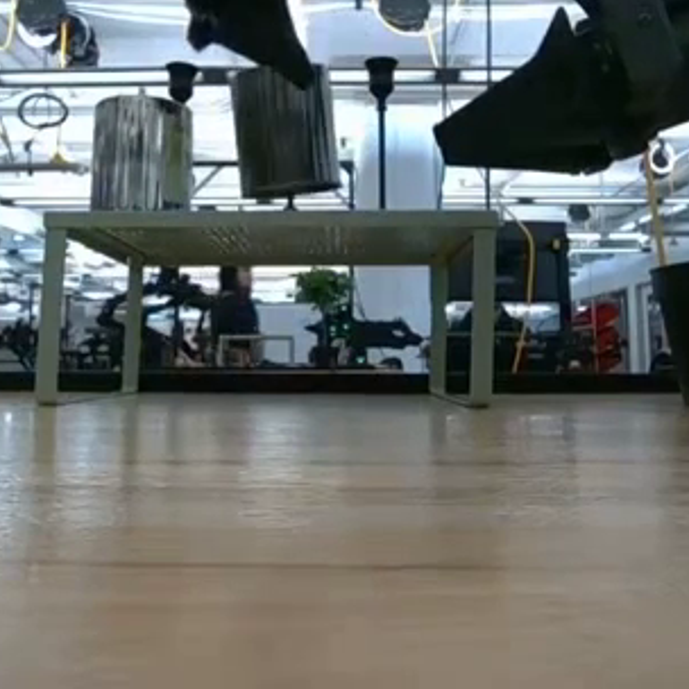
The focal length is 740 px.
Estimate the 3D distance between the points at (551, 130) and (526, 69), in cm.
3.1
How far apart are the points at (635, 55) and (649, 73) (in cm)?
0.9
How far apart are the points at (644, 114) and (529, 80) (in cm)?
5.5
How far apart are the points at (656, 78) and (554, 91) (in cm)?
6.4
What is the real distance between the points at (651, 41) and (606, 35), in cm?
1.6
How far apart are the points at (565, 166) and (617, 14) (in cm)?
13.4
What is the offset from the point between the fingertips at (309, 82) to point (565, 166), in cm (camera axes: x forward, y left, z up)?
-12.6, -14.3, -8.0
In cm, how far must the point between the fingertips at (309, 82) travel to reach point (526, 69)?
22.1
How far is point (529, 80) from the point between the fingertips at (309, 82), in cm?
22.3
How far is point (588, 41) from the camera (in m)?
0.315
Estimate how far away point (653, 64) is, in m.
0.275
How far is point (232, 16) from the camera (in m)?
0.489
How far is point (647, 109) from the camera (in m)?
0.339
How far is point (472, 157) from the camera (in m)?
0.404
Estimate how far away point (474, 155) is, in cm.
40.3
